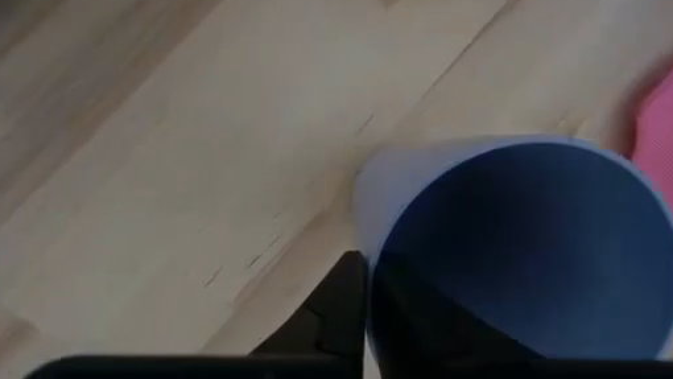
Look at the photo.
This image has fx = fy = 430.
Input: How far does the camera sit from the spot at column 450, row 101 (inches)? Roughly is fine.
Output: 10 in
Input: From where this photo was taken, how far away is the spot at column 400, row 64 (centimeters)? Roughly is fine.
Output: 24 cm
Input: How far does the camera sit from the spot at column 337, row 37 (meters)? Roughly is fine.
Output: 0.23 m
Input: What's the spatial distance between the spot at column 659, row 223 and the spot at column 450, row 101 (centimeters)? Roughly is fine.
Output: 16 cm
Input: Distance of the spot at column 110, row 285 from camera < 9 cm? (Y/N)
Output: N
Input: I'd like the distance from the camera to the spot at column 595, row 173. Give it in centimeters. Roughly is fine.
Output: 11 cm
